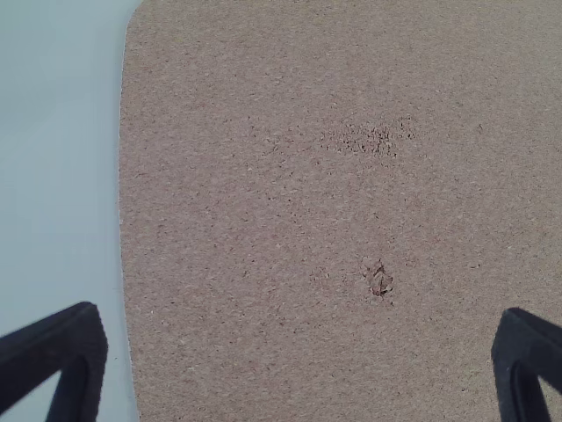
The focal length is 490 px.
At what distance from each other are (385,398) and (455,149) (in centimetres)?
13.2

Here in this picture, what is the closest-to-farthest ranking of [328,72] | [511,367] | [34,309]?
1. [511,367]
2. [34,309]
3. [328,72]

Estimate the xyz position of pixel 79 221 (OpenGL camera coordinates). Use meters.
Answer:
(-0.111, -0.001, -0.219)

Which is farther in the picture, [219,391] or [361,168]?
[361,168]

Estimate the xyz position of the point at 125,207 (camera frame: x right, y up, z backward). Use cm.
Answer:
(-8.6, 0.6, -22.1)

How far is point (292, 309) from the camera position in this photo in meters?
0.218

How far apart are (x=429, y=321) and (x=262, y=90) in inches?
5.62

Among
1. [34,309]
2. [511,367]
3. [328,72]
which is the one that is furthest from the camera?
[328,72]

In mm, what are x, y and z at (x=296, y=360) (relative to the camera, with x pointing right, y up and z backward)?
(-3, -64, -213)

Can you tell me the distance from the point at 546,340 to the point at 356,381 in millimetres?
152

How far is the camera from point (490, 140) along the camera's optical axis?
0.248 meters

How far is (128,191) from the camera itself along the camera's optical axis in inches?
8.79

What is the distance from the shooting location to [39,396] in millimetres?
195

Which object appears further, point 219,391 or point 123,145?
point 123,145

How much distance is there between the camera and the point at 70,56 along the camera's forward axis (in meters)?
0.238

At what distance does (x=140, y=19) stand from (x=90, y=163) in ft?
0.298

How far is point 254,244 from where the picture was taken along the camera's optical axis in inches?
8.78

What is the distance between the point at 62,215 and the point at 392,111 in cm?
17.9

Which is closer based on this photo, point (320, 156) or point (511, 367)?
point (511, 367)

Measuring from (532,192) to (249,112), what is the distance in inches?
6.32

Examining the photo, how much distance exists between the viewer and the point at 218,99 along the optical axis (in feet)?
0.779

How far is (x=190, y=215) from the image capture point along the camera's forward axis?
0.223 meters

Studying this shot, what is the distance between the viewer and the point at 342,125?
0.240 m
